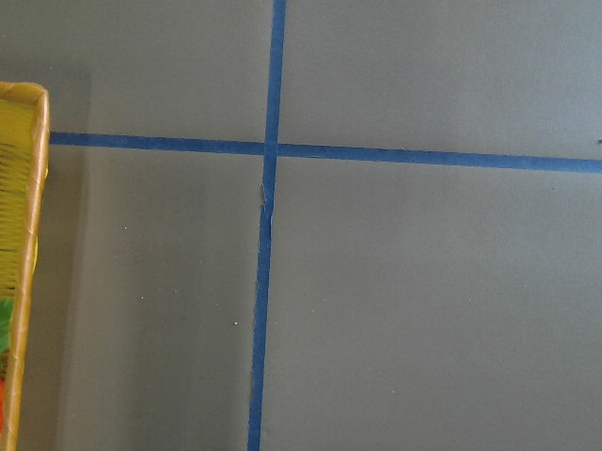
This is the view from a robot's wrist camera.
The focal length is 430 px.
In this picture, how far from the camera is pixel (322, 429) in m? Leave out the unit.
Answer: 0.348
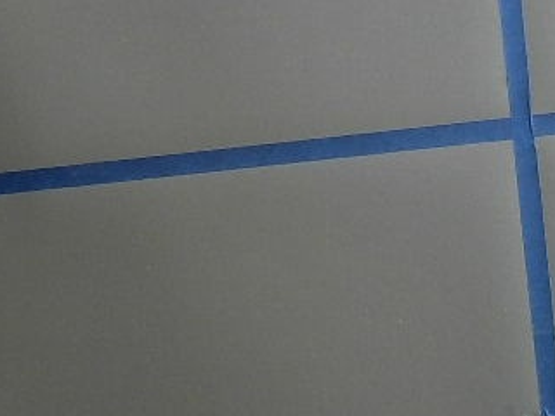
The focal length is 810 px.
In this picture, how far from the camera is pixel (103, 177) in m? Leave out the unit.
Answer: 0.378
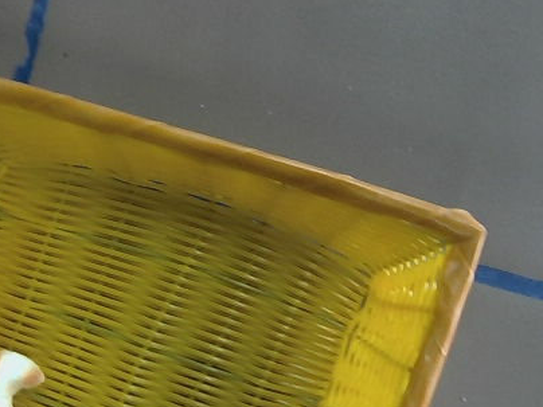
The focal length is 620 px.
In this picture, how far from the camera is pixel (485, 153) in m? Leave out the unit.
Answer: 0.340
